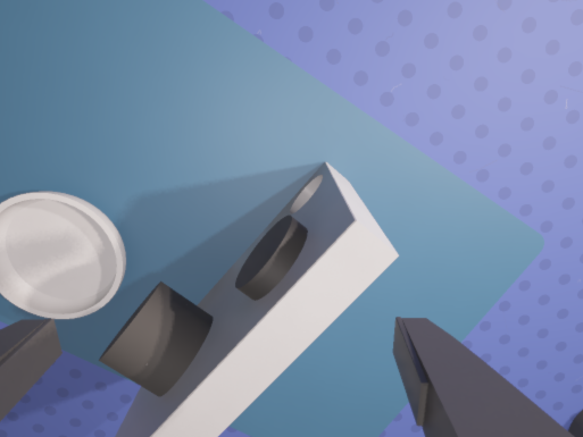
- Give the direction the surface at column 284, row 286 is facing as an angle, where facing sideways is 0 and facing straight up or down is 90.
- 2 degrees.
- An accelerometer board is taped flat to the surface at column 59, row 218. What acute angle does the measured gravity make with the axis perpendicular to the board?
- 0 degrees.
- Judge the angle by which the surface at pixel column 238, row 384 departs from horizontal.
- 0 degrees.
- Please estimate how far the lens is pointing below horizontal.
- 70 degrees.
